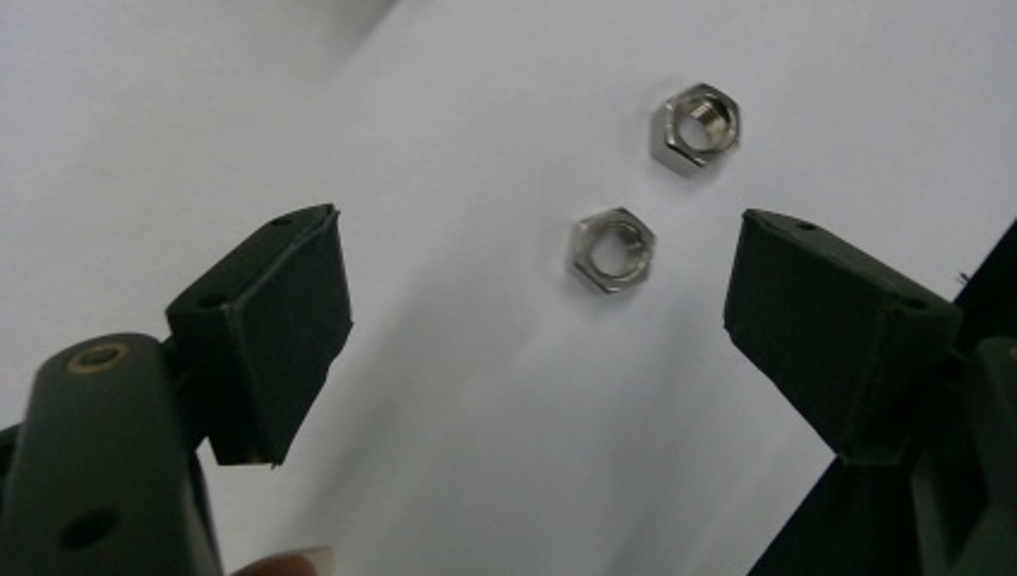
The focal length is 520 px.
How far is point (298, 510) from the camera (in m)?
0.139
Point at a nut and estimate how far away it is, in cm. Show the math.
Pixel: (696, 121)
Endpoints: (674, 96), (712, 160)
Span in pixels = sqrt((712 - 674)^2 + (160 - 96)^2) = 74 px
Physical span: about 2.0 cm
Depth = focal length * physical span / span in pixels = 520 * 2.0 / 74 = 14.1 cm
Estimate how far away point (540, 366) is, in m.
0.145
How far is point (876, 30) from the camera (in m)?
0.155
